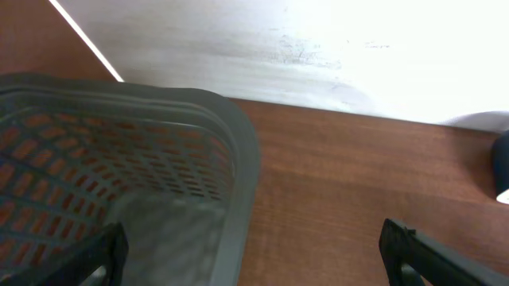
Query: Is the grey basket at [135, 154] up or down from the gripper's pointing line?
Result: down
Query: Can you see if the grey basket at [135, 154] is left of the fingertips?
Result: yes
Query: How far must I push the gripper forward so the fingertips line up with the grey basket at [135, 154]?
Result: 21.8 centimetres
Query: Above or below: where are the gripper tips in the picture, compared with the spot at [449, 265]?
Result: above
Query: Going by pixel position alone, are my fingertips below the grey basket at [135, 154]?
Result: yes
